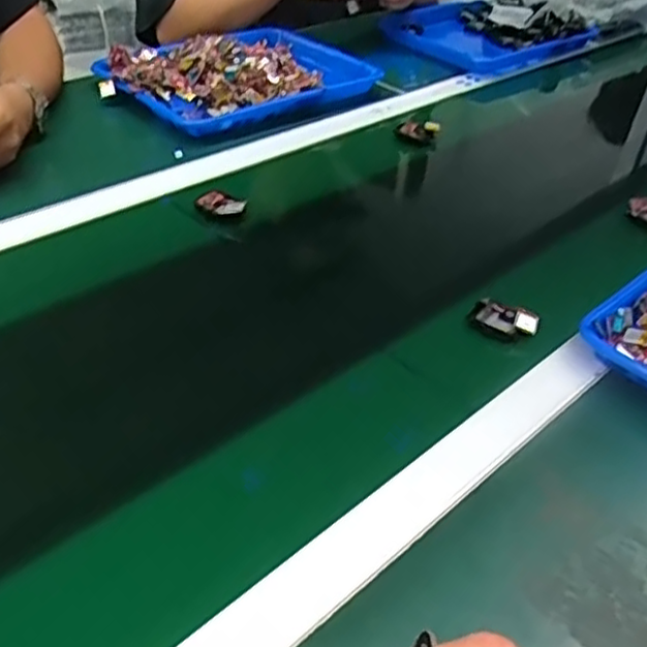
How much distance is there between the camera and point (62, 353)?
46.14 inches

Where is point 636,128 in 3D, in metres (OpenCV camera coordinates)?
(0.742, -0.462, 1.714)

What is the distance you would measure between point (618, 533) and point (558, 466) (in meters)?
0.057

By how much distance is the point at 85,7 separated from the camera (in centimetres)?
211.1

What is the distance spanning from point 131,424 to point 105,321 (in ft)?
0.613

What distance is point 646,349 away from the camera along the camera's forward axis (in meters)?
0.567

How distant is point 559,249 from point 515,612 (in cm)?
54.3

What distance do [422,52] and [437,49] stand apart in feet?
0.092

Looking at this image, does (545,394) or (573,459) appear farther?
(545,394)

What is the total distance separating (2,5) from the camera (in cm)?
90.9

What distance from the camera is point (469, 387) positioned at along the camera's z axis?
67.9 centimetres

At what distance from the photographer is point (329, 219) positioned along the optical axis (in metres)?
1.430

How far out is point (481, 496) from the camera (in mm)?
467

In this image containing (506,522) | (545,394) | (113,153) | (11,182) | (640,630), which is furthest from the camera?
(113,153)

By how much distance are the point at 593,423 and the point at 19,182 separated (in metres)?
0.605

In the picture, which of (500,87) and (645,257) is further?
(500,87)

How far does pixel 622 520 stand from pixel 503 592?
104mm

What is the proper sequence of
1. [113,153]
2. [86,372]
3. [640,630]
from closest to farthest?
[640,630] < [113,153] < [86,372]

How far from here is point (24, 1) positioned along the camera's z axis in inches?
36.28

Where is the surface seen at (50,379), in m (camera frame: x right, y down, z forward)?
(-0.452, 0.093, 1.180)

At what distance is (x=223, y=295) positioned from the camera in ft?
4.006

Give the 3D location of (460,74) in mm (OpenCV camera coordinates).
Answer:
(206, -374, 1090)

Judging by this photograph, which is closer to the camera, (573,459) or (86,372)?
(573,459)
